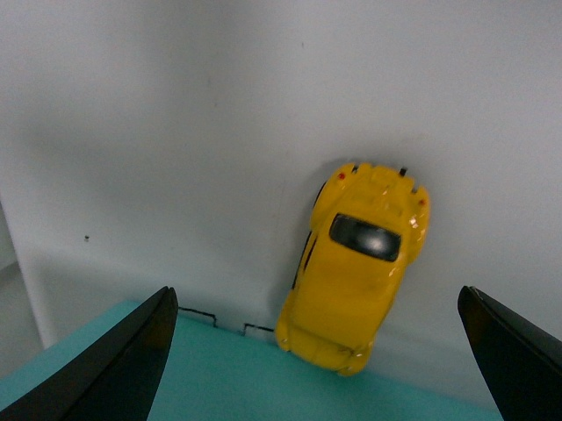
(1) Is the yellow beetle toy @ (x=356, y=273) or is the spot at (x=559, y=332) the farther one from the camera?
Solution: the spot at (x=559, y=332)
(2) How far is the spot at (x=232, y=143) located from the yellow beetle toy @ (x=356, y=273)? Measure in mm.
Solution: about 81 millimetres
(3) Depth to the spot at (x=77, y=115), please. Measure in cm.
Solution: about 17.7 centimetres
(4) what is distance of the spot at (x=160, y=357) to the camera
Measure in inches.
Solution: about 3.5 inches
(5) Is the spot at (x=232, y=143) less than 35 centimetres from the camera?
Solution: yes
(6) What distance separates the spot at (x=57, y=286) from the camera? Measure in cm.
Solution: about 23.1 centimetres
